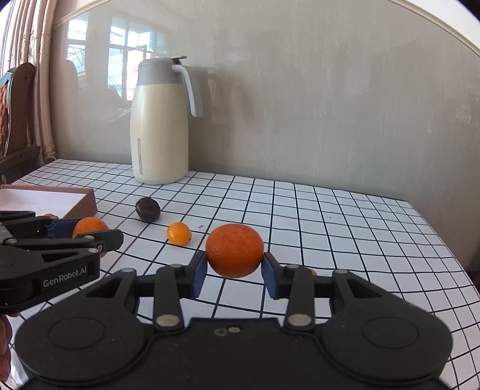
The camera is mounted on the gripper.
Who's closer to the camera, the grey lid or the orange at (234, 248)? the orange
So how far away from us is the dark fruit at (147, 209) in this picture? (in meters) 0.33 metres
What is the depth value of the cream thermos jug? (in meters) 0.41 metres
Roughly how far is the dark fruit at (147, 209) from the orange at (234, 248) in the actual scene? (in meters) 0.24 metres
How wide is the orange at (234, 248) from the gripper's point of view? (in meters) 0.04 metres
